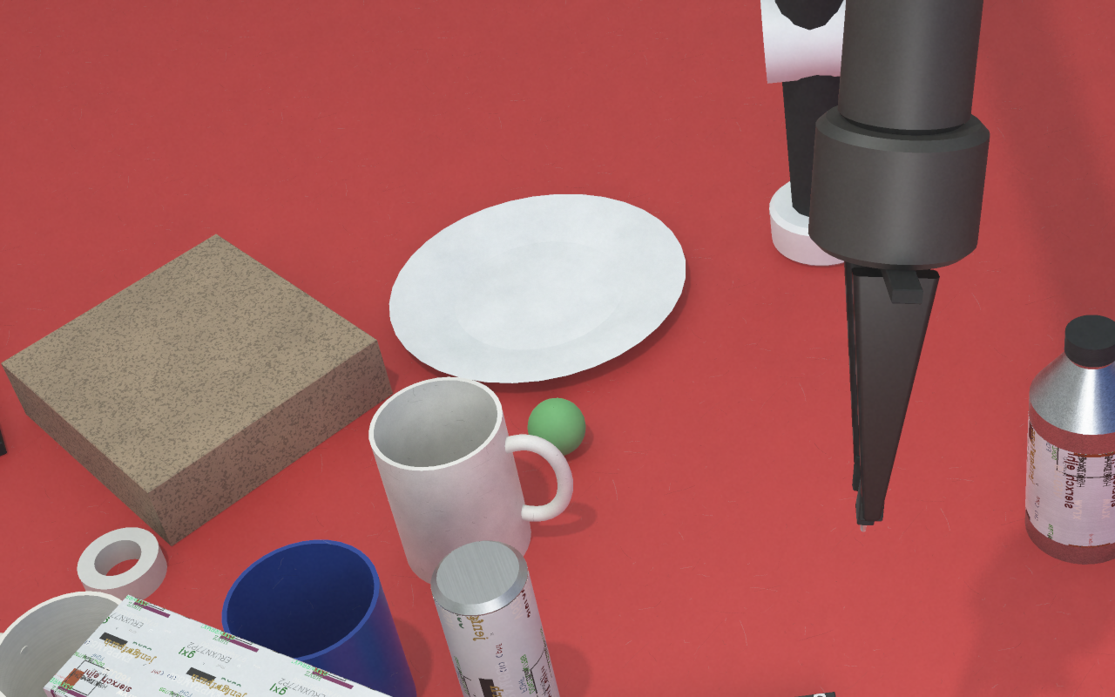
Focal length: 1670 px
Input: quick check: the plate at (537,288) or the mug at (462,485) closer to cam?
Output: the mug
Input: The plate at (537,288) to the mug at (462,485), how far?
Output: 0.307 m
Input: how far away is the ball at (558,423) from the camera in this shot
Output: 1.120 m
